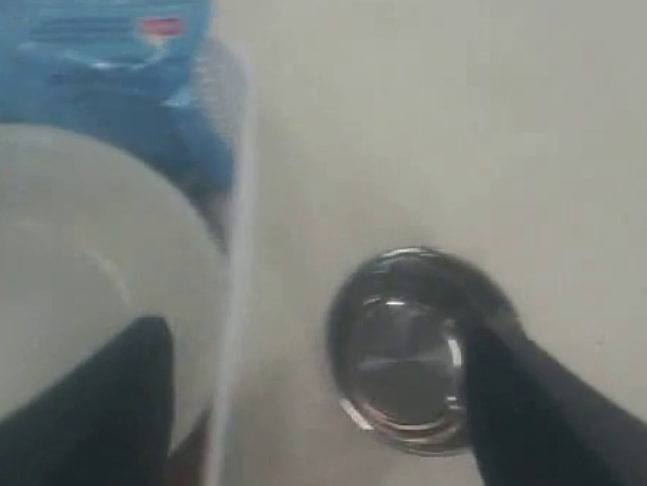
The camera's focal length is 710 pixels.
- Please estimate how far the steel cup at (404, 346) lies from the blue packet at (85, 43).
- 17.4 cm
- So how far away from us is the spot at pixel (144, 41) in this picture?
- 20.3 cm
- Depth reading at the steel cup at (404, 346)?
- 30.1 cm
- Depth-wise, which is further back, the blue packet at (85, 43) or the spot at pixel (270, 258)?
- the spot at pixel (270, 258)
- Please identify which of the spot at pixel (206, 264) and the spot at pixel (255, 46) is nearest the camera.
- the spot at pixel (206, 264)
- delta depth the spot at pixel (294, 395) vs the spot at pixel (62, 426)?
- 21.6 cm
